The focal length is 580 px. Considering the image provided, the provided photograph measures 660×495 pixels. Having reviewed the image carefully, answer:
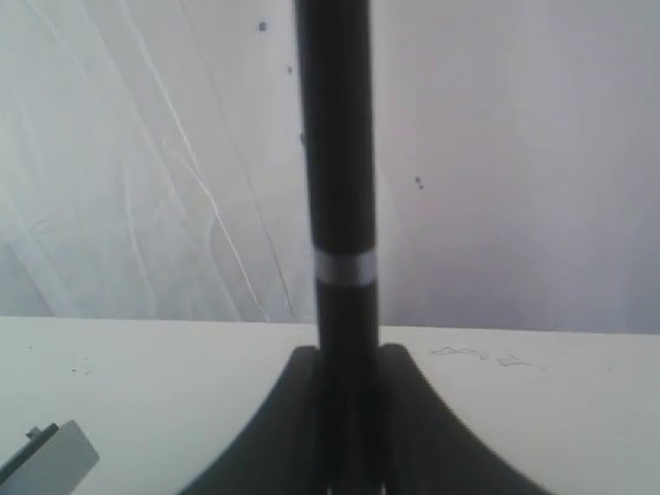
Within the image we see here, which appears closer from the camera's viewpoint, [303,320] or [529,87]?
[529,87]

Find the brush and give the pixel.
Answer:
[334,154]

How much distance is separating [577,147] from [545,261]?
109 mm

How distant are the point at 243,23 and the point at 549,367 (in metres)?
0.38

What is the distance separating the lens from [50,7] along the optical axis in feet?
1.97

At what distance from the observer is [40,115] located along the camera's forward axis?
69.7 centimetres

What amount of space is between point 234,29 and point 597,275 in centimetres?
38.6

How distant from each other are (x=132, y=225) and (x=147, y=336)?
0.19m

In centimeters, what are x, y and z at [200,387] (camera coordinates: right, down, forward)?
(-11.0, 11.9, 50.2)

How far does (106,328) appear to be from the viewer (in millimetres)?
641

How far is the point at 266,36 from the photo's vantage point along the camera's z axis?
518 mm

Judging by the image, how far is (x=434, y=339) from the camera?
0.47m

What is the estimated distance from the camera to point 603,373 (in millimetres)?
393

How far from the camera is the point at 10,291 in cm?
95.0

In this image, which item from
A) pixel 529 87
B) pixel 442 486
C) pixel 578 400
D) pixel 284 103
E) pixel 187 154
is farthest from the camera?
pixel 187 154

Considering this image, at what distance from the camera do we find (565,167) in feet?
1.51

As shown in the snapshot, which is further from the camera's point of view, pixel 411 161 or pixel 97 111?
pixel 97 111

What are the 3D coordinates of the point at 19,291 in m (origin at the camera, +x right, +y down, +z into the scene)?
(-0.489, 0.070, 0.938)
